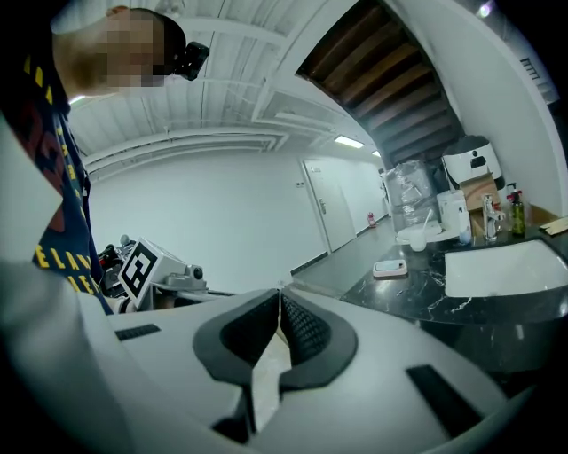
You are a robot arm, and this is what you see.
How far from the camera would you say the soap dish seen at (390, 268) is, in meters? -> 0.390 m or so.
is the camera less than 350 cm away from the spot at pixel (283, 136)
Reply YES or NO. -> YES
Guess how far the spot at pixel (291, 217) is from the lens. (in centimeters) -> The camera is 231.7 cm from the spot at pixel (291, 217).
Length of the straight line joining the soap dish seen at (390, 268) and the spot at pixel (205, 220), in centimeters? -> About 196.4 cm.
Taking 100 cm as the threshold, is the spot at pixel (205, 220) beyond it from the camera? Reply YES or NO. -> YES
